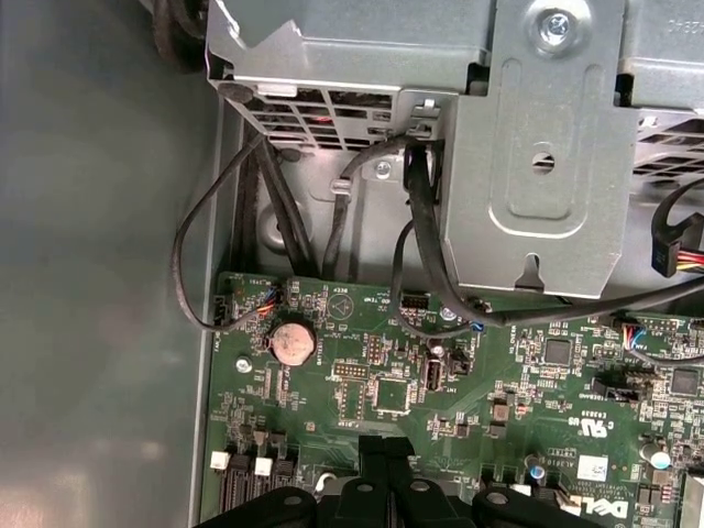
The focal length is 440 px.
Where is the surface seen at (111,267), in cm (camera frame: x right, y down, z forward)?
(-7.3, -0.1, 13.2)

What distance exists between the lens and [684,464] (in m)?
0.199

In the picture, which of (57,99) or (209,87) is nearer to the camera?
(57,99)

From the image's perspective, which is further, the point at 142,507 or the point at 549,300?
the point at 549,300

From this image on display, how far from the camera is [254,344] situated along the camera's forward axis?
0.210 meters

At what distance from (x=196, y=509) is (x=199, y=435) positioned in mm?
38

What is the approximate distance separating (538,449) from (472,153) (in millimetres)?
154

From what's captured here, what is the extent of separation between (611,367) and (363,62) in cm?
17.4

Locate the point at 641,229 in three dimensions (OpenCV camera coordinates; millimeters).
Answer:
(140, -20, 208)

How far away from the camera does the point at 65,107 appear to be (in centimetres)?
10.7

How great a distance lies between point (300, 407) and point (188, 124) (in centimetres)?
13.6

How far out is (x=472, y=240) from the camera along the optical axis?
12.0cm

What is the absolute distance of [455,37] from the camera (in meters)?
0.118

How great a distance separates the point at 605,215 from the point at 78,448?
0.531 ft

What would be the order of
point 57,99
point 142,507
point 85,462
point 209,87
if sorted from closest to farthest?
1. point 57,99
2. point 85,462
3. point 142,507
4. point 209,87

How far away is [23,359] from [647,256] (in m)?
0.247

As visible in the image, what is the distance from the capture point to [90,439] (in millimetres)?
129

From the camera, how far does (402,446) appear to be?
0.462 feet

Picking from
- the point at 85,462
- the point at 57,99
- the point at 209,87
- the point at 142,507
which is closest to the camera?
the point at 57,99

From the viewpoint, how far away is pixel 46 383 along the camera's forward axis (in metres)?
0.109

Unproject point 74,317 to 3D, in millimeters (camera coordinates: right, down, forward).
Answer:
(-76, 13, 117)

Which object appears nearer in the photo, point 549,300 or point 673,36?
point 673,36

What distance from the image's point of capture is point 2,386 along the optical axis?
9.6 centimetres
